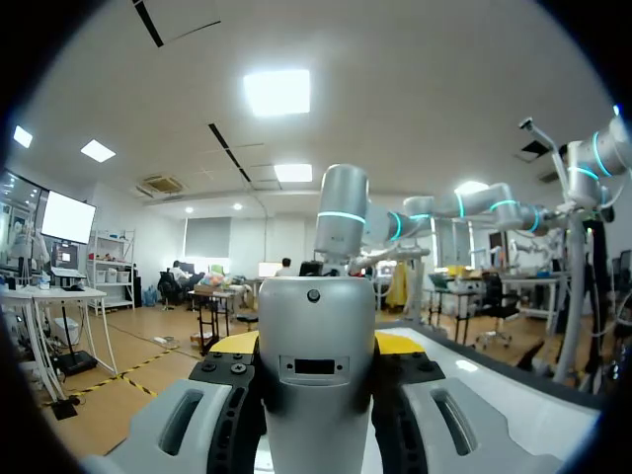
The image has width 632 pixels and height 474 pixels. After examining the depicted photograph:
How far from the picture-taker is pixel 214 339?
2098mm

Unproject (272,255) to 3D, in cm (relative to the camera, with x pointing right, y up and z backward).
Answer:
(-117.3, -26.0, -490.8)

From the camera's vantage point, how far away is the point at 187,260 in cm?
468.9

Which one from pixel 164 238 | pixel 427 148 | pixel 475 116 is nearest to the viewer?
pixel 475 116

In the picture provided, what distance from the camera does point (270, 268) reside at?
4.810m

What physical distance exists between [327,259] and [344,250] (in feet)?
0.126

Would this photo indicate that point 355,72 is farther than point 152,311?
No

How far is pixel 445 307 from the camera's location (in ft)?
11.453

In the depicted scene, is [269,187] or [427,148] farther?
[269,187]

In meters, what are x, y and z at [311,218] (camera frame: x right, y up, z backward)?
(-0.235, 0.632, -5.120)

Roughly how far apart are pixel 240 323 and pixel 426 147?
4049 mm

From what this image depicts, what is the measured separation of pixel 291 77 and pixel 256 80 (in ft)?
1.027

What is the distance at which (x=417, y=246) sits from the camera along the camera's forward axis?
6.818 ft

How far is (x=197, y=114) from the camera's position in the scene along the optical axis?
5.463 feet

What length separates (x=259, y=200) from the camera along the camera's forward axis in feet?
14.257

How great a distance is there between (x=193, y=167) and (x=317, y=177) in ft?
7.207

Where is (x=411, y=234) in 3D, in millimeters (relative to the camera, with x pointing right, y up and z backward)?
(370, 41, -804)

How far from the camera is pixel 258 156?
2.801 meters

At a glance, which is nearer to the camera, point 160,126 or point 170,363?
point 170,363

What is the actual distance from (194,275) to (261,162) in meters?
3.452

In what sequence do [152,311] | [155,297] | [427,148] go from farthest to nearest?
[155,297], [152,311], [427,148]

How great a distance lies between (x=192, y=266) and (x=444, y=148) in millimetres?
5903

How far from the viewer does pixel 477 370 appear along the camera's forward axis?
0.293m
